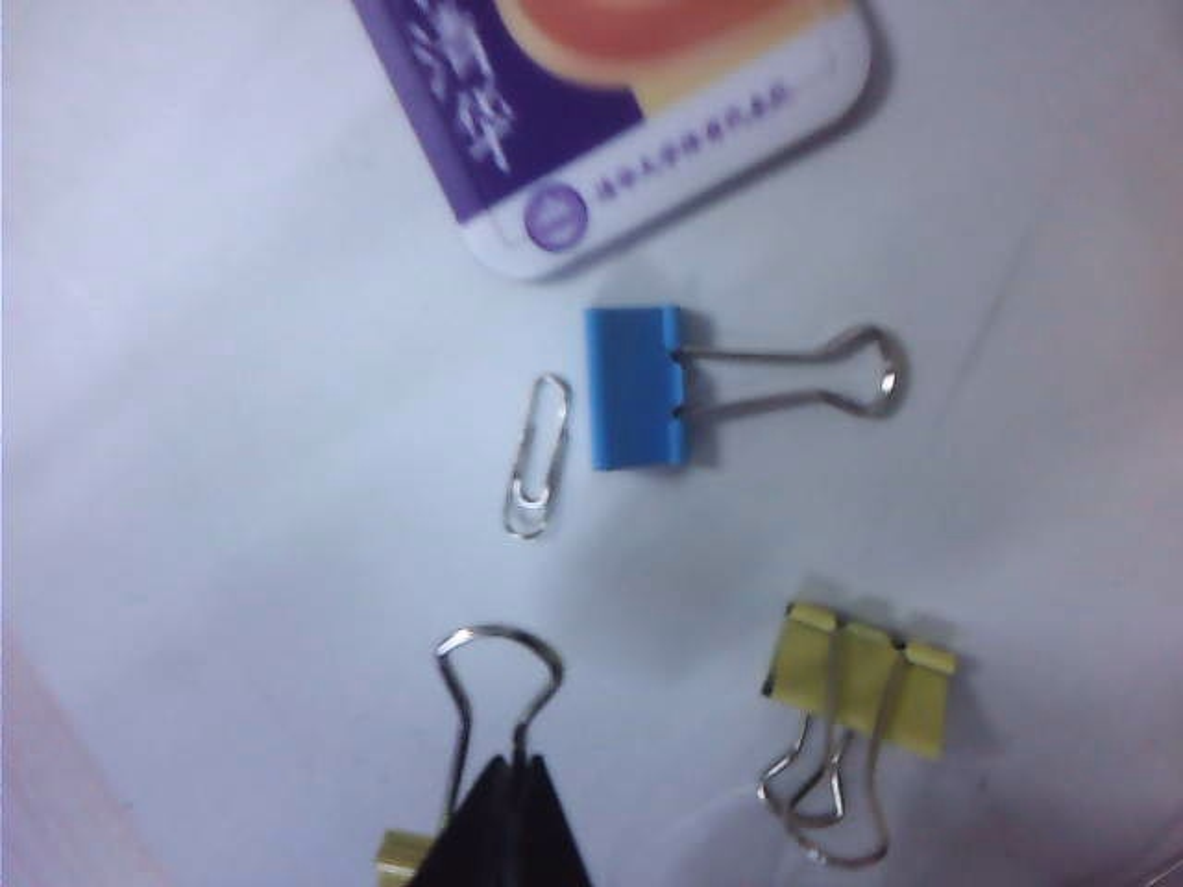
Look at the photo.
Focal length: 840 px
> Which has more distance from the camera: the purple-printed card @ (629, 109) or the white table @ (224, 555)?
the white table
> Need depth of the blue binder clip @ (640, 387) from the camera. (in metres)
approx. 0.132 m
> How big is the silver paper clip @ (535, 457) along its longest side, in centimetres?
approx. 2.9 cm
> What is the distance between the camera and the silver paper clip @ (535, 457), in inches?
approx. 5.7 in
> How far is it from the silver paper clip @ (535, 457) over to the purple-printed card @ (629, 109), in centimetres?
approx. 5.8 cm
